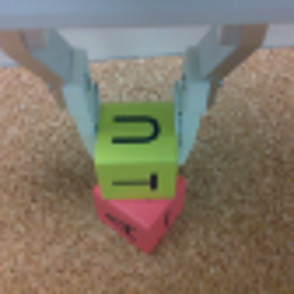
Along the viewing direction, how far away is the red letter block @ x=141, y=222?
16.8 cm or so.
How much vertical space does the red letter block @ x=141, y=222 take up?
It's 3.7 cm tall.
